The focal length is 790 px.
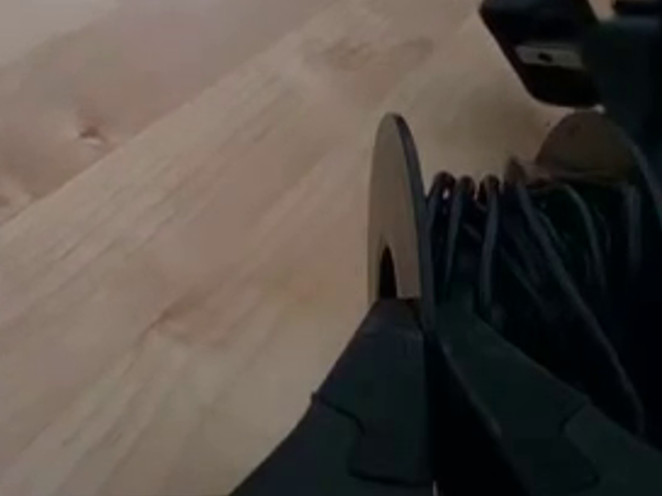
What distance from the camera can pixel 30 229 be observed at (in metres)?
0.194

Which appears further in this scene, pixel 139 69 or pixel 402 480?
pixel 139 69

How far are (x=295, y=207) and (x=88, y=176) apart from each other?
0.059 metres

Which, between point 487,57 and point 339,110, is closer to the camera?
point 339,110

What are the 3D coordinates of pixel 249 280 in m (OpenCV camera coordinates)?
(-0.021, 0.008, 0.209)

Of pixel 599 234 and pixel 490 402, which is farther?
pixel 599 234

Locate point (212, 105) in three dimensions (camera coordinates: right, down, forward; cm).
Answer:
(-3.7, -4.5, 24.9)

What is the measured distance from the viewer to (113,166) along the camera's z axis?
0.713 ft

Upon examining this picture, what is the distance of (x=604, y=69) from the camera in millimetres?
240

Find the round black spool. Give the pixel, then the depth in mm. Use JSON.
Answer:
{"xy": [551, 305], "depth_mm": 115}

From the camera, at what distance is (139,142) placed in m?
0.227

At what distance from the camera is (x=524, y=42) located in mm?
287

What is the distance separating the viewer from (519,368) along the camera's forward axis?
83mm

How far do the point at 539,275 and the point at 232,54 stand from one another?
0.595 ft

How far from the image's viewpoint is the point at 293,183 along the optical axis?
0.787 feet

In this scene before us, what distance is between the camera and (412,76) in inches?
11.99

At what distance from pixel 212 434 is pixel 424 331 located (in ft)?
0.315

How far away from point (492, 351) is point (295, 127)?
180 mm
